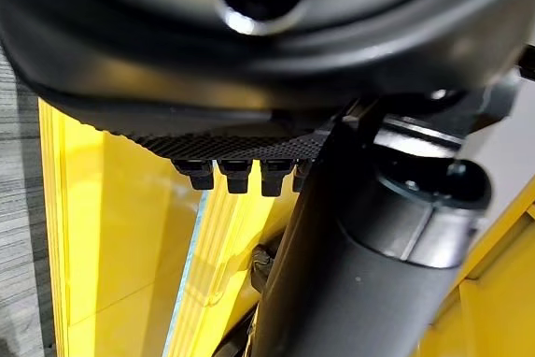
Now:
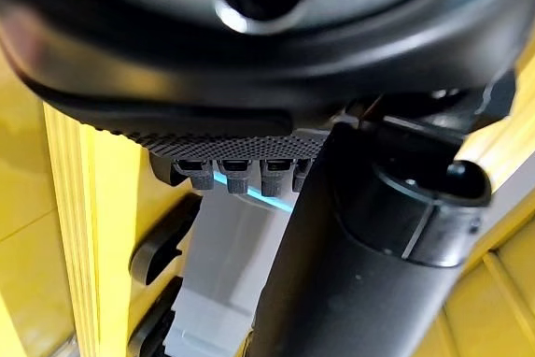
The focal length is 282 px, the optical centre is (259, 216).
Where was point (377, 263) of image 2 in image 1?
on the gripper
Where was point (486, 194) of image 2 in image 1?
on the gripper
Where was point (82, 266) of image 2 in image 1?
out of view
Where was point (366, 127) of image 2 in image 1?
on the gripper
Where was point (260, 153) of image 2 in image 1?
on the gripper
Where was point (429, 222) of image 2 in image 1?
on the gripper
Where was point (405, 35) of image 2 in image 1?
on the gripper
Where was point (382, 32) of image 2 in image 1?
on the gripper
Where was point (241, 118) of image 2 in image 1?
on the gripper
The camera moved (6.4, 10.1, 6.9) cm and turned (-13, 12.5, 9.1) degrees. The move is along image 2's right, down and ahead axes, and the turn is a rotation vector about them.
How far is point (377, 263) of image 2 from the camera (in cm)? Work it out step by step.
Match in image 1: it moves with the camera, so can't triangulate
Estimated depth ≈ 5.2 cm
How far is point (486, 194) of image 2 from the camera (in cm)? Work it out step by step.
Match in image 1: it moves with the camera, so can't triangulate
Estimated depth ≈ 5.0 cm
